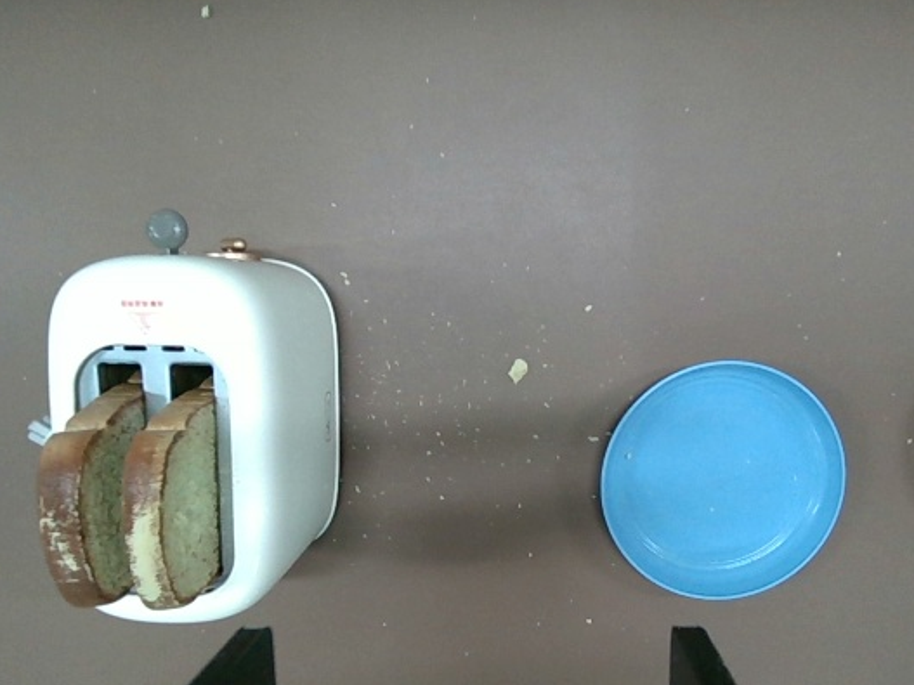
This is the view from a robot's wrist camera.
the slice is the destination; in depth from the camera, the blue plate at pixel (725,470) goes closer
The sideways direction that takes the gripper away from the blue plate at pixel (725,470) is left.
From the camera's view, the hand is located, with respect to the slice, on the right.
